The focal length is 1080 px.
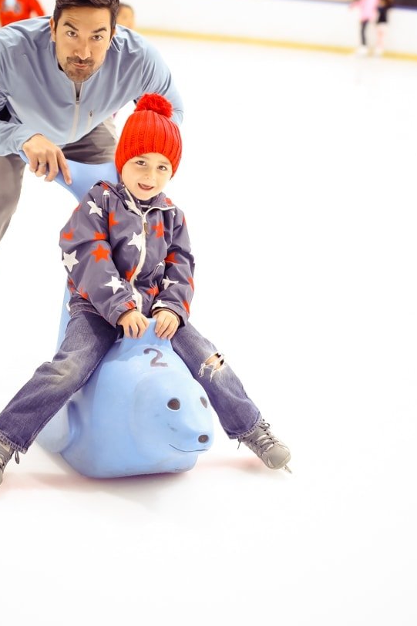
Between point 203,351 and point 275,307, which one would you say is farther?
point 275,307

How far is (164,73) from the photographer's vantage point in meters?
2.55

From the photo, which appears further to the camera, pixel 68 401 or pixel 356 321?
pixel 356 321

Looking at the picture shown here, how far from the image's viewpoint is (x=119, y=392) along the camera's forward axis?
201cm

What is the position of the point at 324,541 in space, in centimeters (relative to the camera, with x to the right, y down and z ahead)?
(21, 42, 201)

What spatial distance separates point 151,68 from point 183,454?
0.96m

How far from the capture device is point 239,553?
193 cm

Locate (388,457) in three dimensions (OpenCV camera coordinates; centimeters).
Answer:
(40, 32, 242)

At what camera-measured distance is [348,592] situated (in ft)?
6.02

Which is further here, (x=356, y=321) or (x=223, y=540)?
(x=356, y=321)

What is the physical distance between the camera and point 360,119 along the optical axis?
8770mm

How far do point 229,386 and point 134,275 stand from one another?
0.30m

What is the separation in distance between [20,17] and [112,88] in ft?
23.7

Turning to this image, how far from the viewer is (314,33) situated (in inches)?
671

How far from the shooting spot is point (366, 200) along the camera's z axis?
5529mm

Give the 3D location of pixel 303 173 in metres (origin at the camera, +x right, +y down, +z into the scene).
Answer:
(0.54, -0.80, 6.16)

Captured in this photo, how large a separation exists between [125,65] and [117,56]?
0.05m

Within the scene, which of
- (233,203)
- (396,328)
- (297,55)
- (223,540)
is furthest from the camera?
(297,55)

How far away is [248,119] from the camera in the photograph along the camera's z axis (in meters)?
8.17

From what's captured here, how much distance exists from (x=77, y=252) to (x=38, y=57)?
0.53 metres

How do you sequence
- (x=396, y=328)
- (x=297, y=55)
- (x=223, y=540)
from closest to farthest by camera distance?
(x=223, y=540) → (x=396, y=328) → (x=297, y=55)

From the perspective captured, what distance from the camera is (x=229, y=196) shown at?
528 centimetres

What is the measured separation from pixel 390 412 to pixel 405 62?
14.3 m
